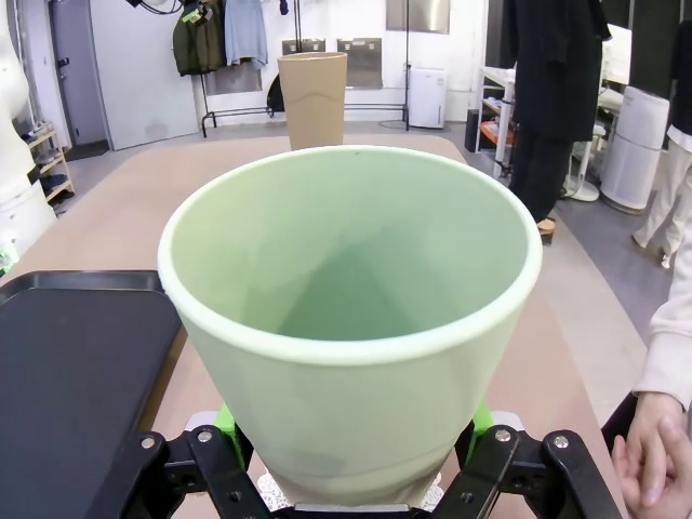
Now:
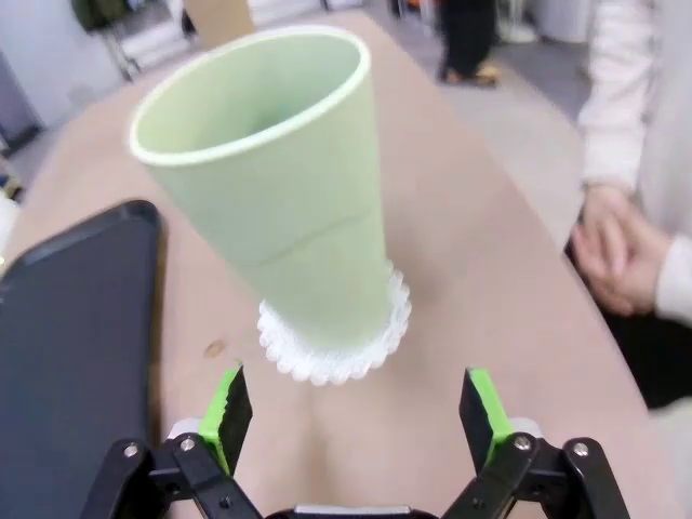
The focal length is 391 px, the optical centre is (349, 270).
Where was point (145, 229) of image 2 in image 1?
[167, 311]
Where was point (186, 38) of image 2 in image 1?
[269, 114]
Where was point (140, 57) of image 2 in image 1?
[219, 117]
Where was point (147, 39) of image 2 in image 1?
[232, 101]
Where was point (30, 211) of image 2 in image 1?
[61, 230]
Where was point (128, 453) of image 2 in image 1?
on the gripper
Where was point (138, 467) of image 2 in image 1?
on the gripper
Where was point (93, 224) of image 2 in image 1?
[115, 279]
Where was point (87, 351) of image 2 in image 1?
[63, 415]
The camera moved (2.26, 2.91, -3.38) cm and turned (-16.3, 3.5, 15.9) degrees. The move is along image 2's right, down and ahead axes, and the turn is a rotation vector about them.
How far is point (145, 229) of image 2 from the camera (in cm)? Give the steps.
Match in image 1: (167, 311)
Lens distortion: too large to triangulate
Depth ≈ 32.4 cm
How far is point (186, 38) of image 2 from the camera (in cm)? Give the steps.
Match in image 1: (269, 114)
Lens distortion: too large to triangulate
Depth ≈ 309.2 cm
